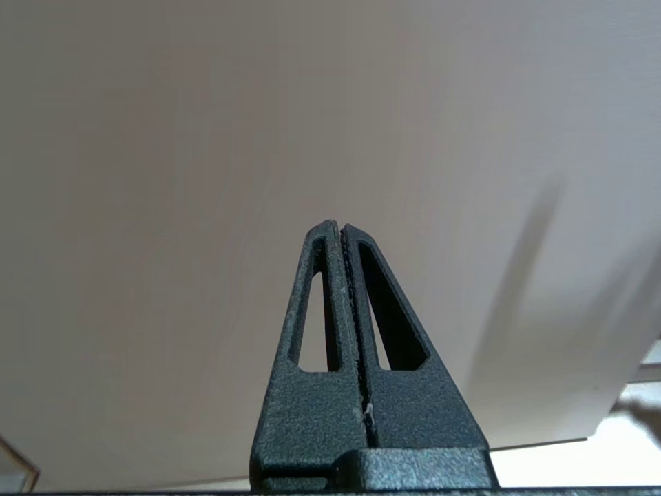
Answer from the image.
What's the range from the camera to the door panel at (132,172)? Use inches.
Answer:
15.6 in
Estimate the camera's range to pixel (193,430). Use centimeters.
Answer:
69.4 cm
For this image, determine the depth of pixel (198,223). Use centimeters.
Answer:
43.9 cm
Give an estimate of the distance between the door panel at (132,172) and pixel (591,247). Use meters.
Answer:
0.482 m
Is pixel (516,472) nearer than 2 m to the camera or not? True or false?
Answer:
true
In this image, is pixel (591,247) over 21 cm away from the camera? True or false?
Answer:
true
